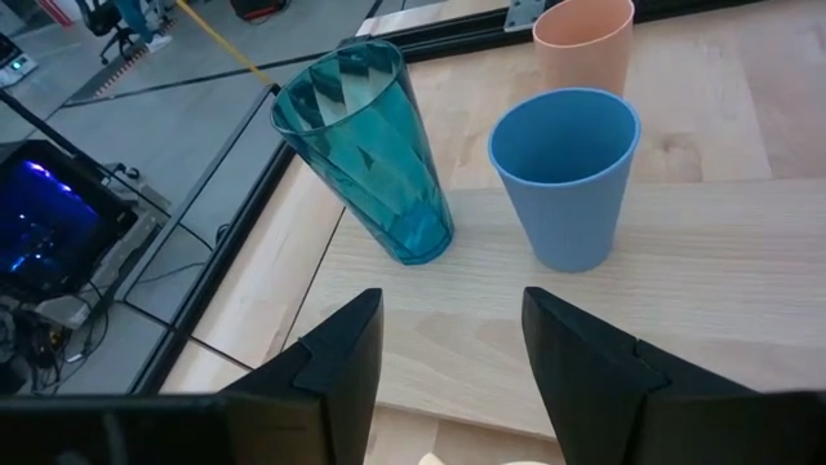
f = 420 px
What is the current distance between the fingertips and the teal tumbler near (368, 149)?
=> Approximately 6.2 inches
